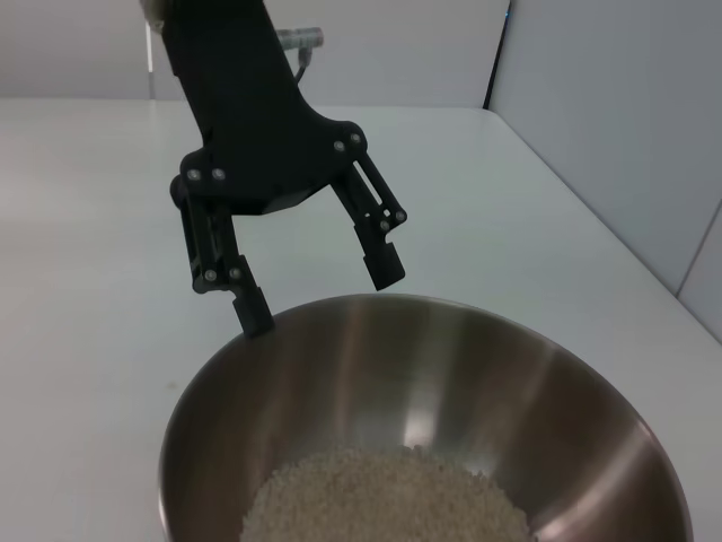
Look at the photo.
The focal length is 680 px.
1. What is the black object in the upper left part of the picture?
It is a robotic gripper with two fingers.
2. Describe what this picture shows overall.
A black two-fingered gripper reaches in from the top, above a shiny metal bowl holding a pale, grainy material. The bowl sits on a plain white surface with light grey panels behind it and to the right.
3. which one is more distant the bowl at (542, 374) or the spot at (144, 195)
the spot at (144, 195)
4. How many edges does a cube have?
Twelve edges
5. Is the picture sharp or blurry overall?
Fairly sharp, slightly soft
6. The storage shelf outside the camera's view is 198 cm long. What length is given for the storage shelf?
198 cm
